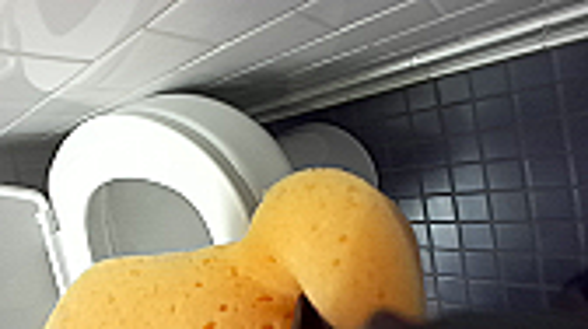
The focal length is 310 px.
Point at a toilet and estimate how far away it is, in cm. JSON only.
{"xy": [169, 166], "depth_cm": 28.1}
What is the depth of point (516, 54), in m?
0.453
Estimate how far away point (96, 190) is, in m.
0.445
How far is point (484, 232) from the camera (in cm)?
52.7
